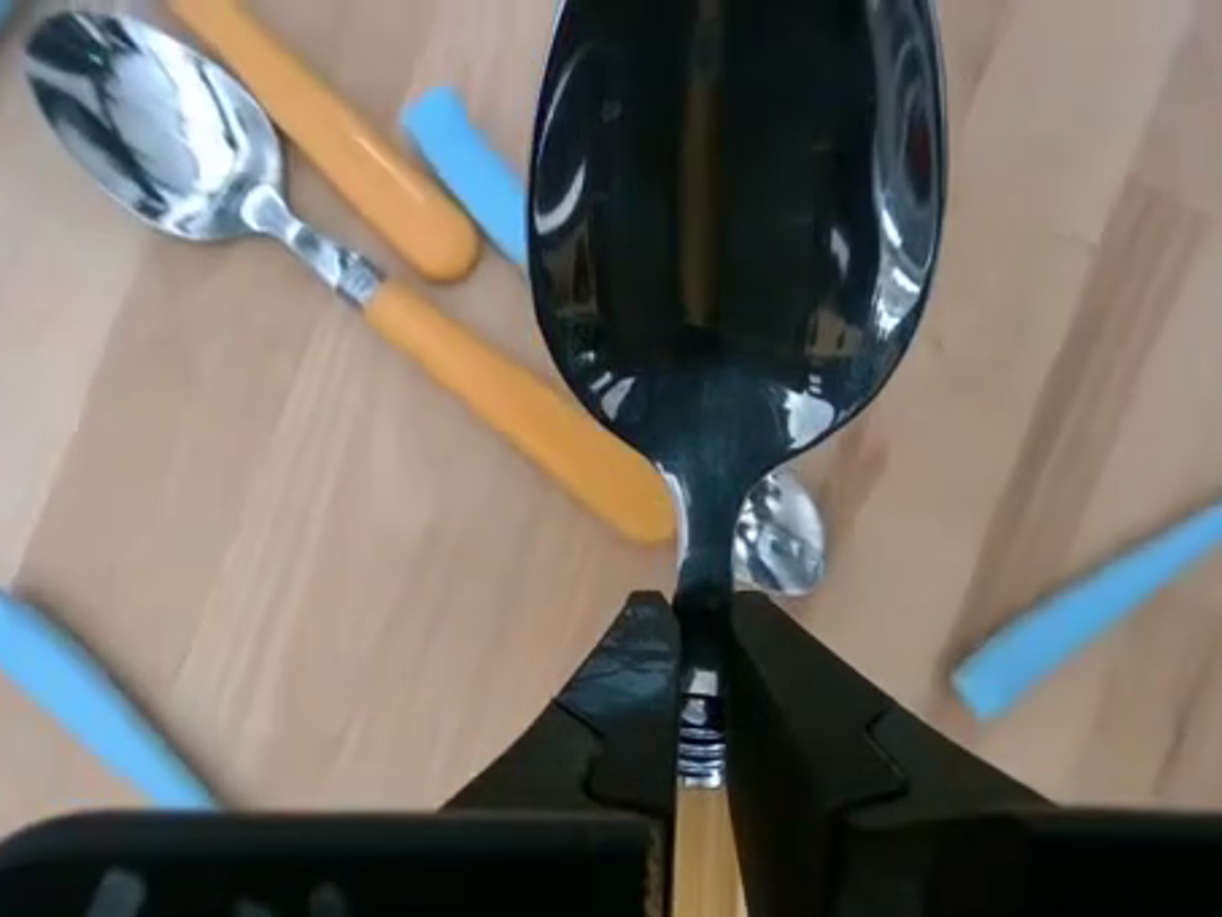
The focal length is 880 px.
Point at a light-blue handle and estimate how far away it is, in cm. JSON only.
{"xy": [1042, 637], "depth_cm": 23.0}
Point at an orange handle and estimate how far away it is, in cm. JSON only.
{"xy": [389, 190], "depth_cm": 21.9}
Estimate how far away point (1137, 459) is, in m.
0.237
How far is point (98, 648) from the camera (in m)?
0.223
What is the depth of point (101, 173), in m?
0.207
